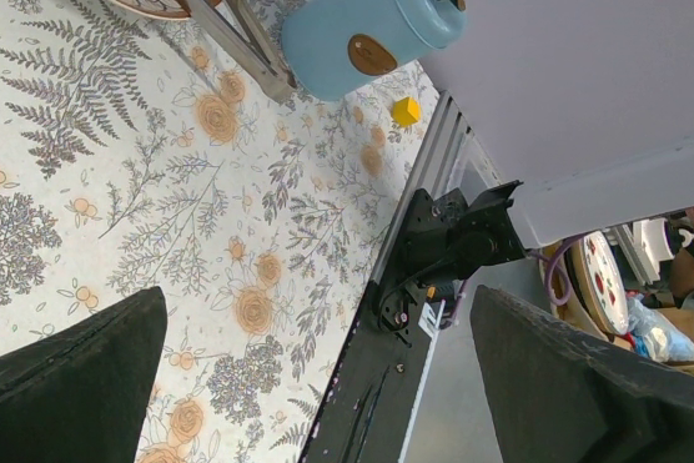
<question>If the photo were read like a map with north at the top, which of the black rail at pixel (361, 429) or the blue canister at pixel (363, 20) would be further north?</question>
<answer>The blue canister</answer>
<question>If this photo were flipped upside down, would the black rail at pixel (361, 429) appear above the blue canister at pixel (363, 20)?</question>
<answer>Yes</answer>
